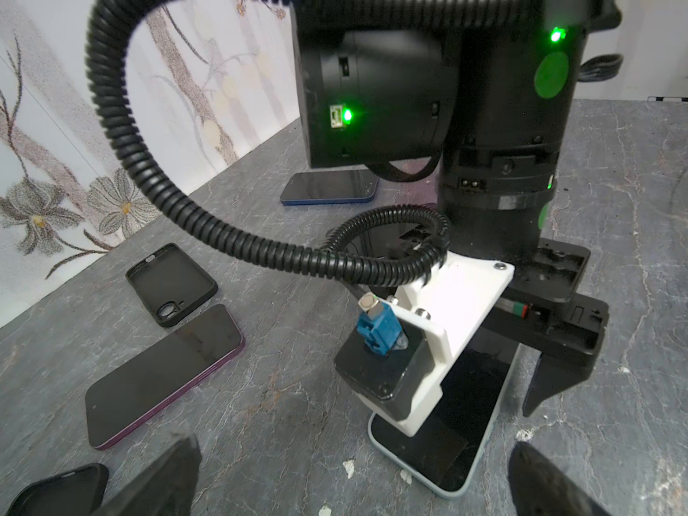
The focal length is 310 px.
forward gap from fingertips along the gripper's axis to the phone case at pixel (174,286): 287 mm
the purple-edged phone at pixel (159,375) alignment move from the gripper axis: 185 mm to the left and 128 mm down
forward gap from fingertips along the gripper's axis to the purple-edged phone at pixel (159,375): 168 mm
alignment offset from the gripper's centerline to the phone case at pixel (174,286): 222 mm to the left and 101 mm down
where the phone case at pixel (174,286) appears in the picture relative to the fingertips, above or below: above
